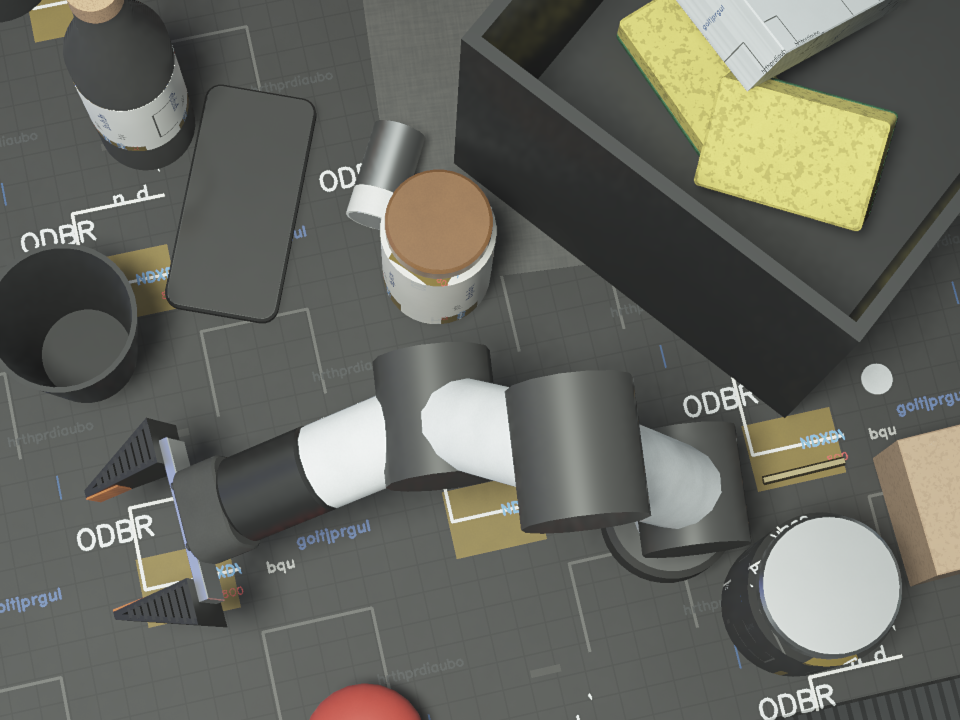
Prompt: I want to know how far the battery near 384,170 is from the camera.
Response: 127 cm

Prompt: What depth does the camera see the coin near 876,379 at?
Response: 128 cm

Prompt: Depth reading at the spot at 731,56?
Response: 122 cm

